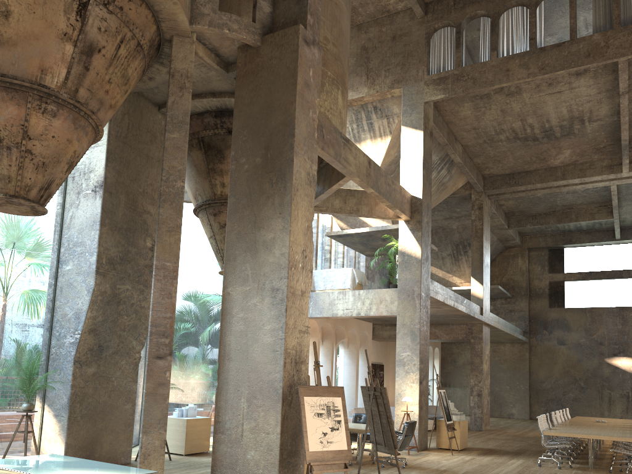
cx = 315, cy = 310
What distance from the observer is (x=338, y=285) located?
15697 mm

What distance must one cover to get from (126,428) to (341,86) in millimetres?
7627

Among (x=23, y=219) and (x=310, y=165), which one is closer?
(x=310, y=165)

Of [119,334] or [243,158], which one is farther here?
[119,334]

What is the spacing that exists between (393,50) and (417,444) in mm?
10321

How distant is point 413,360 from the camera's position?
13.2 meters

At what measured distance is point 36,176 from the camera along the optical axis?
676 cm

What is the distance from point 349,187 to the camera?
1678 cm

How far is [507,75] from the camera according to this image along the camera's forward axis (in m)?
12.9

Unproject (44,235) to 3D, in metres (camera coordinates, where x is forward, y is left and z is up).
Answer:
(43.38, 21.70, 5.99)

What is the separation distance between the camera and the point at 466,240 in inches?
998

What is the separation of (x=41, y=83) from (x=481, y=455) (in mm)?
11285

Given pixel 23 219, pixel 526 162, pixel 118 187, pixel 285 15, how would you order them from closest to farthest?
1. pixel 285 15
2. pixel 118 187
3. pixel 526 162
4. pixel 23 219

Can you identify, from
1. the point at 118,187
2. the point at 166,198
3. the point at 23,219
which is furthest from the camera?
the point at 23,219

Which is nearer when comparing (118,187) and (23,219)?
(118,187)

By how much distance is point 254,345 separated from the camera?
7.18 meters

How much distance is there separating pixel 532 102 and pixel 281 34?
9836 mm

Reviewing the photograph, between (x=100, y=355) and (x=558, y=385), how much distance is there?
2382cm

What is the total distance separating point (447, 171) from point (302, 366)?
13664 millimetres

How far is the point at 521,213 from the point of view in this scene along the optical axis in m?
24.5

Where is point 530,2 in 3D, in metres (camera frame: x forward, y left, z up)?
(12.90, -5.10, 7.33)

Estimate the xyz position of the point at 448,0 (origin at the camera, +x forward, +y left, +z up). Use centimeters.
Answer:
(1397, -341, 799)

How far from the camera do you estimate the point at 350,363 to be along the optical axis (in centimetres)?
1999
